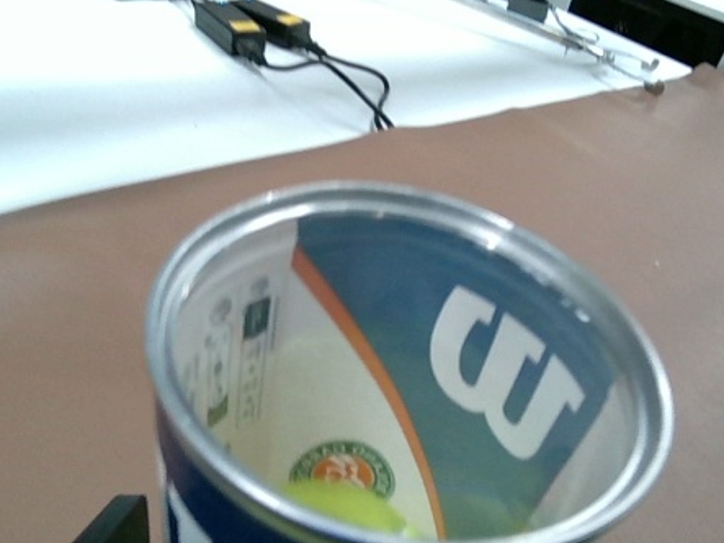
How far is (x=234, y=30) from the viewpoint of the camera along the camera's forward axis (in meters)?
0.727

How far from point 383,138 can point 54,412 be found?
39.1cm

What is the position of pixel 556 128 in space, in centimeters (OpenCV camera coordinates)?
(21.3, -15.6, 69.4)

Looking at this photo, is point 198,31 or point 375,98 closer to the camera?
point 375,98

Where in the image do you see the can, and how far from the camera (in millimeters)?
(402, 440), 168 millimeters

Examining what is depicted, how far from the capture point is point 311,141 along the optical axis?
60.0 cm

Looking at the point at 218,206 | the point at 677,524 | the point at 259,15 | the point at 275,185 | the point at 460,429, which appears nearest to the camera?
the point at 460,429

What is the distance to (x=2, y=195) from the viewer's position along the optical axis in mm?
457

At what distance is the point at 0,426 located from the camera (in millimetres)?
296

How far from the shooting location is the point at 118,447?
0.977 feet

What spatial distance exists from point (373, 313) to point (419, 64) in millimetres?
714

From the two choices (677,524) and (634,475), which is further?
(677,524)

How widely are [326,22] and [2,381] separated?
2.309 feet

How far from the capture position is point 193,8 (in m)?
0.796

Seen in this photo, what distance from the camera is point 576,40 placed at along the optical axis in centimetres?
97.5

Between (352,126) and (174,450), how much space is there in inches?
22.35

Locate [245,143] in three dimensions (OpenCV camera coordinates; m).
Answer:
(-0.104, -0.115, 0.577)

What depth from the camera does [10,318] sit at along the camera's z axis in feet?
1.147

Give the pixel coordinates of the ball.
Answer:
(347,506)
